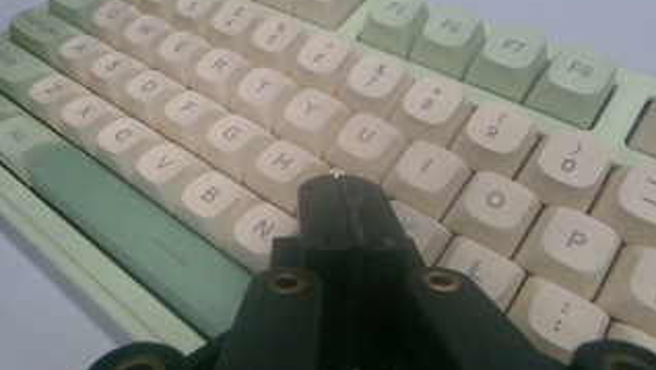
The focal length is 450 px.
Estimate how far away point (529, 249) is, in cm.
10.3
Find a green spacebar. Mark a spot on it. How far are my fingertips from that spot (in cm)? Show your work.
Where the fingertips would meet: pixel (339, 251), depth ≈ 11.2 cm
Green spacebar: pixel (176, 263), depth ≈ 11.0 cm
Forward = object depth − fingertip depth = 11.0 − 11.2 = -0.2 cm
Right of the fingertips ≈ -4.0 cm
Down from the fingertips ≈ 0.3 cm
Distance = √(forward² + right² + down²) = √((-0.2)² + (-4.0)² + 0.3²) = 4.0 cm
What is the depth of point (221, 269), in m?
0.109
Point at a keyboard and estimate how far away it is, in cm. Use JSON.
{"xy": [137, 118], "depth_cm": 14.5}
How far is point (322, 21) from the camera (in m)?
0.153
